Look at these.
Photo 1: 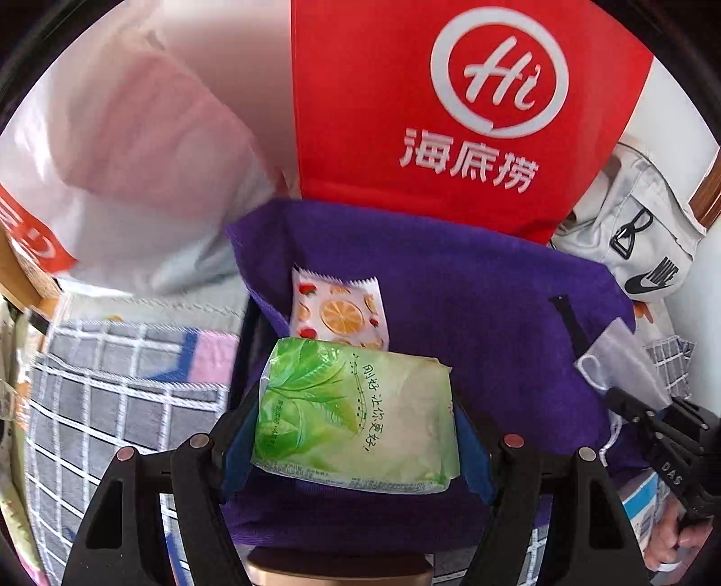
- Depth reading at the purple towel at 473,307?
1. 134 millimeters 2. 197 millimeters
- 2. 197 millimeters
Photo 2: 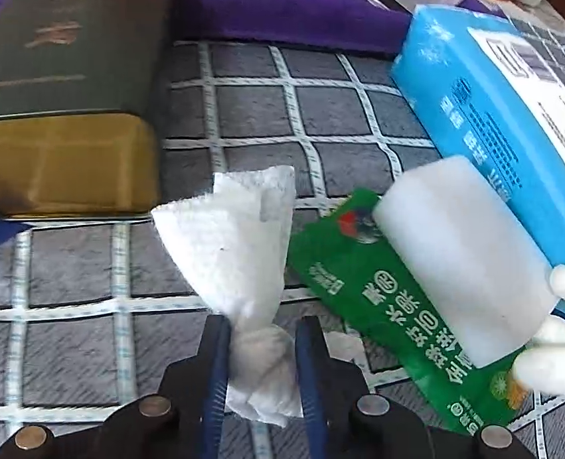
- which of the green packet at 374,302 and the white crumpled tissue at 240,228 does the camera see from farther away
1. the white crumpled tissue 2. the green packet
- 2. the green packet
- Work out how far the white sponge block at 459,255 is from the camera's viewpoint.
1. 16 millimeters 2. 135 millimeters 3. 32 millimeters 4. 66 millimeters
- 2. 135 millimeters
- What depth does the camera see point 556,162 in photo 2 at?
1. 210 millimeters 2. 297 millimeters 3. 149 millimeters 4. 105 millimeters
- 3. 149 millimeters
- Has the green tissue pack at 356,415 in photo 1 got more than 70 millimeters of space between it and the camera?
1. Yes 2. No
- 1. Yes
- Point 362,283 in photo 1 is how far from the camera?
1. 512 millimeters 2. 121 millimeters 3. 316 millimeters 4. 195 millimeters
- 4. 195 millimeters
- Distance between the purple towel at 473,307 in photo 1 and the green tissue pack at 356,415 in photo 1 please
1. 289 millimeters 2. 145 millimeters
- 2. 145 millimeters
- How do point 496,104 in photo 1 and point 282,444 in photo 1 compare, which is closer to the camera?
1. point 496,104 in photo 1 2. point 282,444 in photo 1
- 2. point 282,444 in photo 1
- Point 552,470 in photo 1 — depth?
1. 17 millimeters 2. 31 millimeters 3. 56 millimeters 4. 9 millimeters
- 3. 56 millimeters
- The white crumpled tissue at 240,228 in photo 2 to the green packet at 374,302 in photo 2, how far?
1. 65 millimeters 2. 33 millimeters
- 1. 65 millimeters
